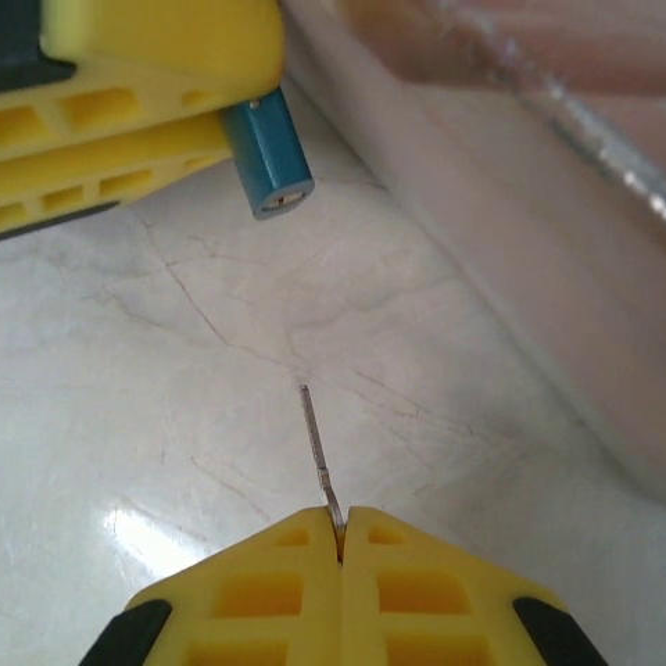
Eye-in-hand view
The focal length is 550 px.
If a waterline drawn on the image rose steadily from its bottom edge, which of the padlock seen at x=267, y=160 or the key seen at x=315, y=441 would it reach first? The key.
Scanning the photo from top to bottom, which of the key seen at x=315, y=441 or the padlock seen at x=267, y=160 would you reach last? The key.
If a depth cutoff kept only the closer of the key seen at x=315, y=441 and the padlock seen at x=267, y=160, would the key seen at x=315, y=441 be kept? No.
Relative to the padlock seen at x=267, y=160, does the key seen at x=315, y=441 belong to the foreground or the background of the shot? The background.
